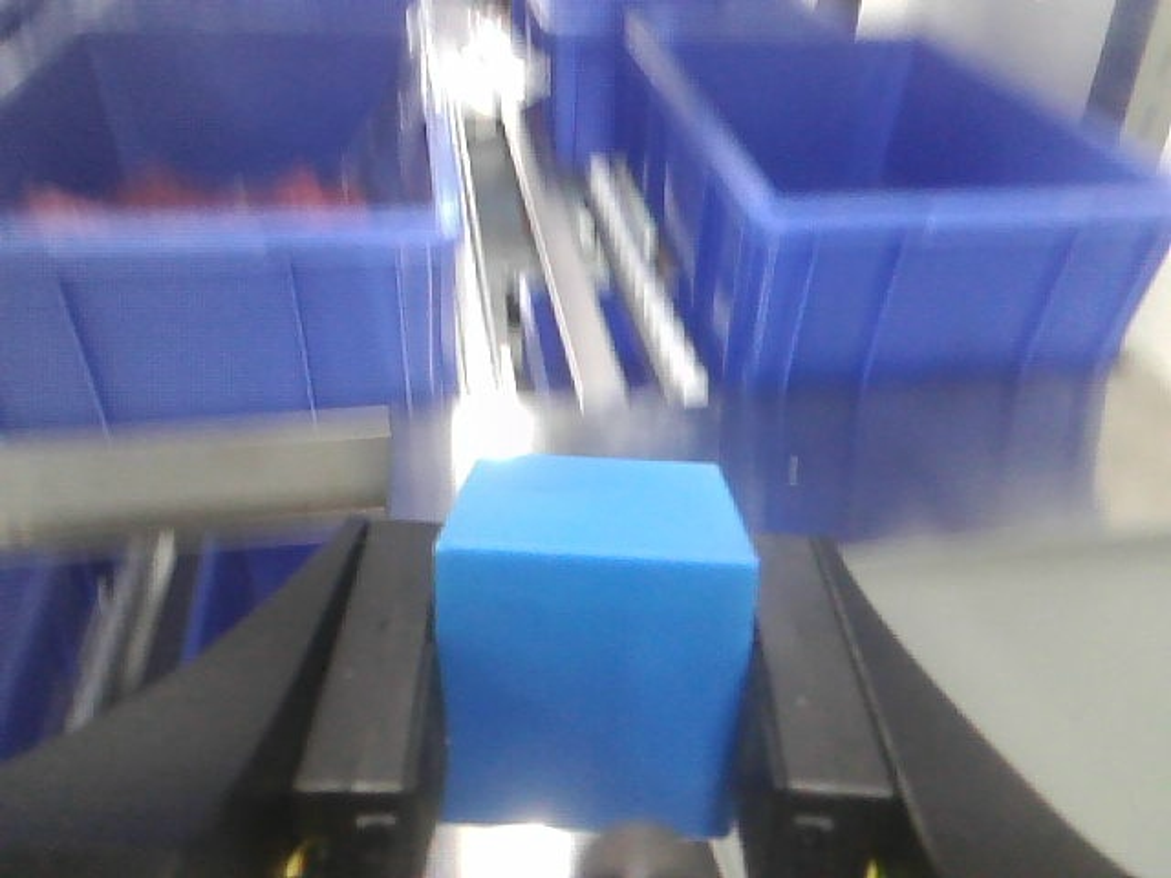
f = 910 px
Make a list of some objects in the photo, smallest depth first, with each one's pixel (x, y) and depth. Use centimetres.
- blue plastic bin: [112, 317]; 56.7 cm
- blue plastic bin: [873, 211]; 60.2 cm
- metal rail: [74, 487]; 62.9 cm
- metal rail: [599, 379]; 68.9 cm
- metal rail: [483, 368]; 73.9 cm
- metal rail: [628, 233]; 95.0 cm
- blue plastic bin: [580, 42]; 97.7 cm
- blue plastic bin: [46, 604]; 100.4 cm

